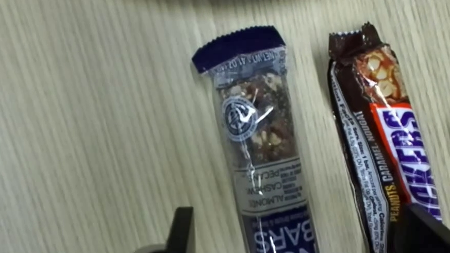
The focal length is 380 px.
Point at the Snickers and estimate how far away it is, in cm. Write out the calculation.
Location: (386, 166)
Edges: (348, 168), (424, 149)
Size in pixels = sqrt((424 - 348)^2 + (168 - 149)^2) = 78 px
Actual size ≈ 3.7 cm
Depth = focal length * actual size / size in pixels = 380 * 3.7 / 78 = 18.0 cm
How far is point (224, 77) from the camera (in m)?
0.177
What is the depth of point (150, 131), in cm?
18.8
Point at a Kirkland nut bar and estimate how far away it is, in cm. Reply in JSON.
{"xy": [270, 182], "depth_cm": 17.6}
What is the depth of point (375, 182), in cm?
19.1
